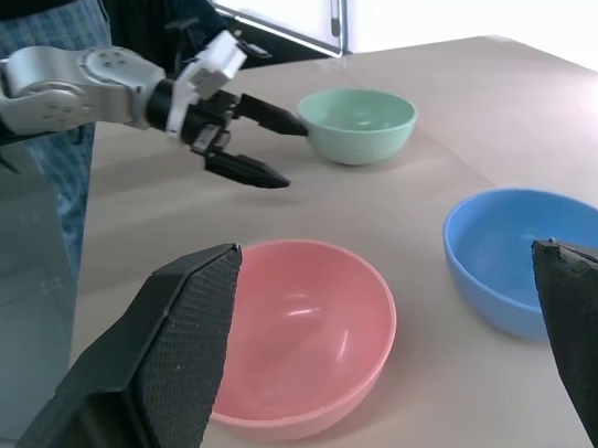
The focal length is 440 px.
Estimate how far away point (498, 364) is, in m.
0.276
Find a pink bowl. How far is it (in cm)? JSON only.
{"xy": [314, 320], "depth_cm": 30.4}
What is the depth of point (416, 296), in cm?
32.8
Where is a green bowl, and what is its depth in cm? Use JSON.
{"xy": [349, 116], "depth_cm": 54.9}
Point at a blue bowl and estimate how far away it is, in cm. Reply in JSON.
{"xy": [491, 228], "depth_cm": 35.0}
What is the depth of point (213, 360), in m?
0.083
